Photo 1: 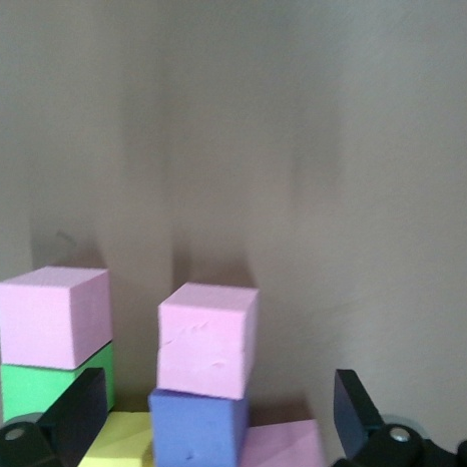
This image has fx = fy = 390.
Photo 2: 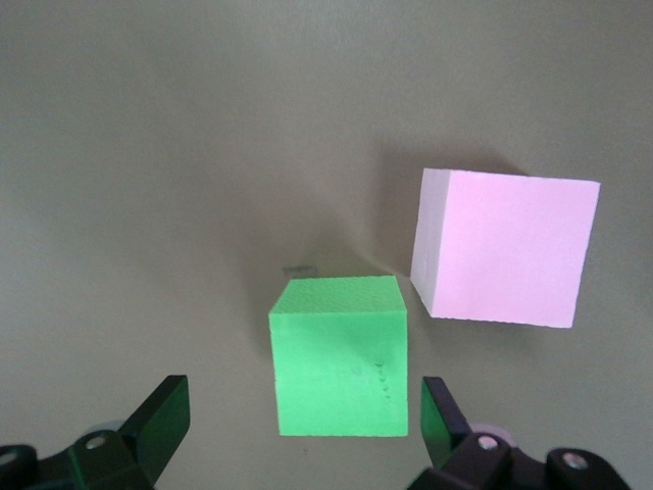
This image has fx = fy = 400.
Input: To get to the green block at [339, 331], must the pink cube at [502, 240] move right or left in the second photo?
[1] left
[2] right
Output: 1
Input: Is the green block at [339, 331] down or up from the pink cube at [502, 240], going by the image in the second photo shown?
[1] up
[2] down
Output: 2
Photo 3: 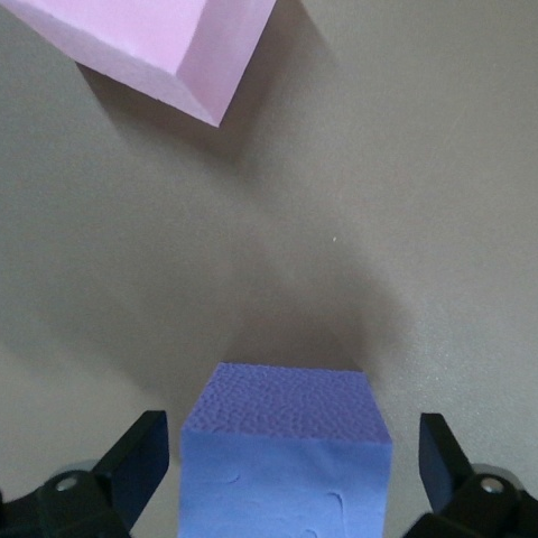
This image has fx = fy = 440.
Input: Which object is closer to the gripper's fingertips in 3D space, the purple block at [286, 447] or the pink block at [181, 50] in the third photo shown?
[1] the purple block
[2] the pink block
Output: 1
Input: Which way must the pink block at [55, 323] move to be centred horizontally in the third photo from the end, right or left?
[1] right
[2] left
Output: 1
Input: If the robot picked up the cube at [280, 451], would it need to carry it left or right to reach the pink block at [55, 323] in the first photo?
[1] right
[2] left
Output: 2
